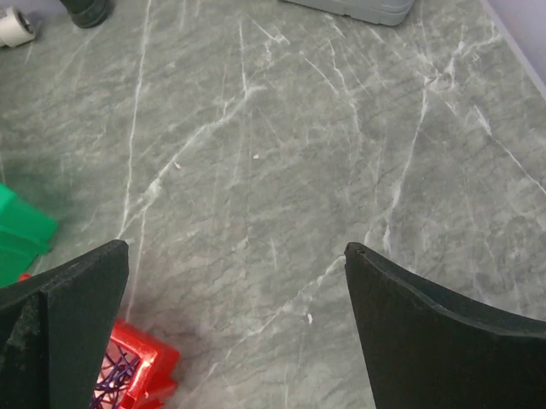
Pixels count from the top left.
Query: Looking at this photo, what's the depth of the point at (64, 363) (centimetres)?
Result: 10 centimetres.
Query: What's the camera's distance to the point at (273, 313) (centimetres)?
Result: 30 centimetres.
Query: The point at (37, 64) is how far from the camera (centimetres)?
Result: 42 centimetres.
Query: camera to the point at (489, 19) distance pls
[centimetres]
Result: 38 centimetres.
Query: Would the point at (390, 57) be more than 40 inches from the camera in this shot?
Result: Nope.
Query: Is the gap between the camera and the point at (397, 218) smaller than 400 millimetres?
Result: Yep.
